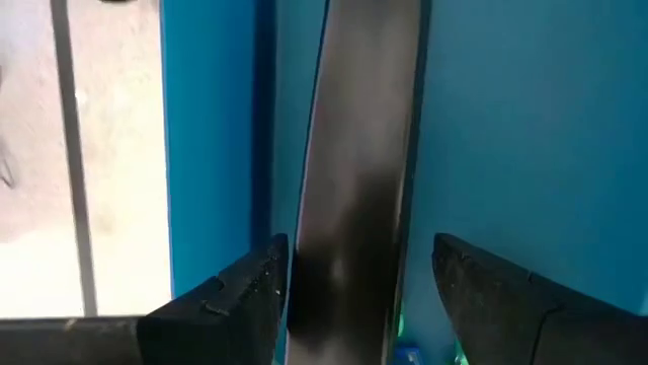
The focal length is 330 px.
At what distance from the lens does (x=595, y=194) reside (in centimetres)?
13.1

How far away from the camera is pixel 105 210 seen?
1.231 metres

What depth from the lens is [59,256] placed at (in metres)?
1.334

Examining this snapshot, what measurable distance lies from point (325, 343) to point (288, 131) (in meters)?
0.094

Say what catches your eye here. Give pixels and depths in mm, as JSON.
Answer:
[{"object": "black stapler", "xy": [354, 152], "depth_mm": 99}]

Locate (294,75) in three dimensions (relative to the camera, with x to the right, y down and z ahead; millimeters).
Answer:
(-15, -50, 149)

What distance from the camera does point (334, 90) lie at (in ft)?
0.328

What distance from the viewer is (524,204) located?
0.452 ft

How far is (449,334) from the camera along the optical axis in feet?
0.515

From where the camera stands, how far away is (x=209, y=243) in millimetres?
123

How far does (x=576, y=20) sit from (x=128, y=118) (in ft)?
4.204

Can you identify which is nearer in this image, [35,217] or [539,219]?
[539,219]

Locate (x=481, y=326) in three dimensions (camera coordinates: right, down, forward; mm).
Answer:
(37, 33, 77)

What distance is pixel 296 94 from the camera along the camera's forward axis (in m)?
0.150

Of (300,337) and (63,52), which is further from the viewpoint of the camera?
(63,52)

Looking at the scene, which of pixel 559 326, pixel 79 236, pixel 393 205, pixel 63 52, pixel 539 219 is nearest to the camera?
pixel 559 326

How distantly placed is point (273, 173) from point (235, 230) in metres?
0.035

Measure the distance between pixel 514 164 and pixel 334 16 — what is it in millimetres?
94
